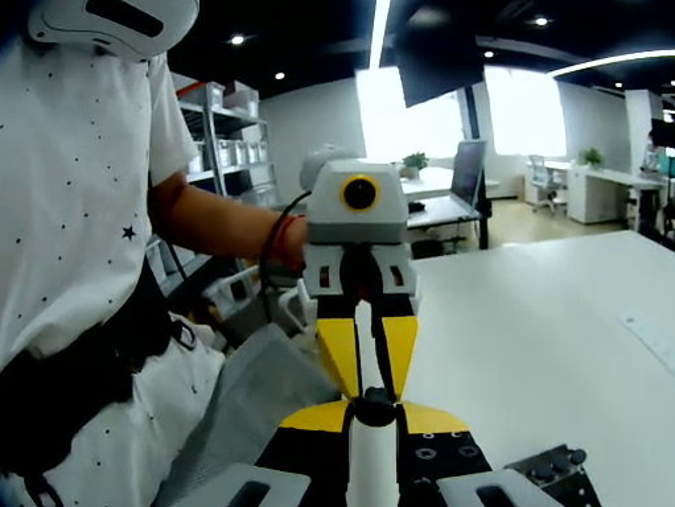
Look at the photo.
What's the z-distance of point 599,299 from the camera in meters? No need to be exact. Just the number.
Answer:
0.4
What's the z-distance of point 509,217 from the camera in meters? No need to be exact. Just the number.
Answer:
3.5
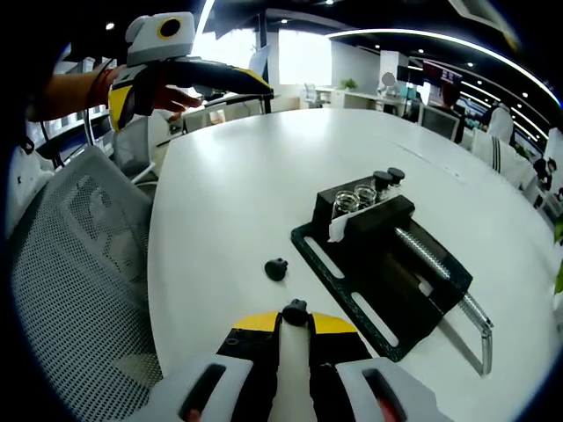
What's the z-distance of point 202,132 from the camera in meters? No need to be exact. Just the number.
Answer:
0.6
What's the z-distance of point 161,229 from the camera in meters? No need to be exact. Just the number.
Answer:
0.2
